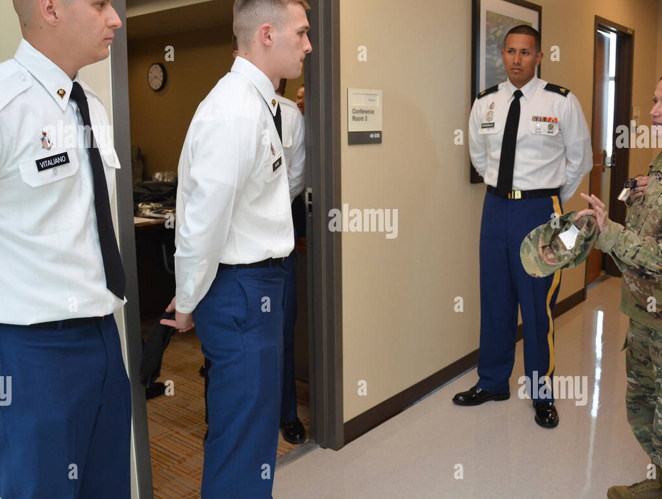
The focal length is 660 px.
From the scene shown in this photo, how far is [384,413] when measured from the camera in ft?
10.8

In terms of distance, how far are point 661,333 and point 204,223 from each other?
1.55 metres

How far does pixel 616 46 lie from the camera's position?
20.6ft

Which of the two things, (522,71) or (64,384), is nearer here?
(64,384)

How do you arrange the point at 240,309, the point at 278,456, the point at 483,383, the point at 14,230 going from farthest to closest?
the point at 483,383 → the point at 278,456 → the point at 240,309 → the point at 14,230

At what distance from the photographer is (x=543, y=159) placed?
329cm

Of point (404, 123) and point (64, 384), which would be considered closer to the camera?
point (64, 384)

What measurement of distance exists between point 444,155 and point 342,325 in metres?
1.23

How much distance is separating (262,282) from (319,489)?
1096 mm

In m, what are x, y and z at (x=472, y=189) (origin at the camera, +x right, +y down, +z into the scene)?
(0.86, -0.36, 3.96)

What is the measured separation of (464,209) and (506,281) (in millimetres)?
665

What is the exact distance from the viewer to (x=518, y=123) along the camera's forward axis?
3299 millimetres

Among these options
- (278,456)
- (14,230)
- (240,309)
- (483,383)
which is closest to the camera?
(14,230)

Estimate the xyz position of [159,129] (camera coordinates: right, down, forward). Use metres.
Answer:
(-2.08, -1.45, 8.10)

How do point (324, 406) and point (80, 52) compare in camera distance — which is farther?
point (324, 406)

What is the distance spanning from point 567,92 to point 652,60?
4.37 m

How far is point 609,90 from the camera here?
20.8 feet

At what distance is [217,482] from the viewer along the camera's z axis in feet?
6.60

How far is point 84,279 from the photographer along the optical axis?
159cm

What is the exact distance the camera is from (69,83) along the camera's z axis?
1.61 meters

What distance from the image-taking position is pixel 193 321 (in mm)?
2042

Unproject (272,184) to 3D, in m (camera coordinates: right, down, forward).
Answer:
(-0.18, -0.20, 2.03)

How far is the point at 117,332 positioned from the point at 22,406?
29 centimetres
